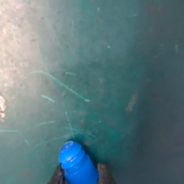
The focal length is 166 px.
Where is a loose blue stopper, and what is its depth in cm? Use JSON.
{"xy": [78, 174], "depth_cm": 8.5}
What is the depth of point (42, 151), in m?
0.095
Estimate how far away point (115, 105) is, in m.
0.093
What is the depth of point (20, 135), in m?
0.094
